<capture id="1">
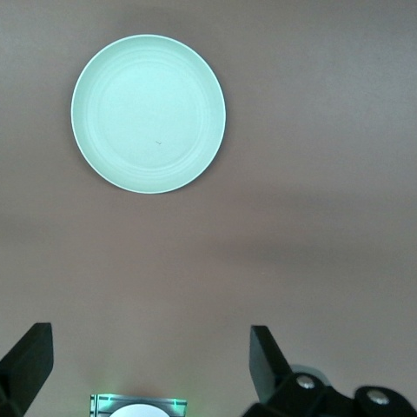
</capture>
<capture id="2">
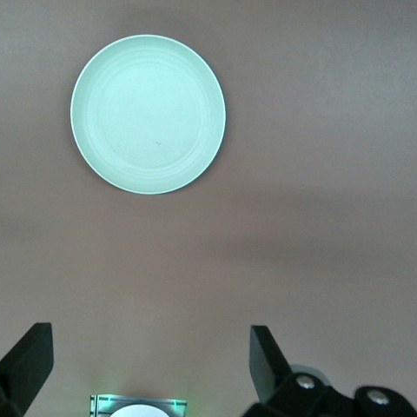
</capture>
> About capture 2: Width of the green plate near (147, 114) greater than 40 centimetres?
nope
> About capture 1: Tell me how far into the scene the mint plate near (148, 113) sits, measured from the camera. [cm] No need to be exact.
Maybe 51 centimetres.
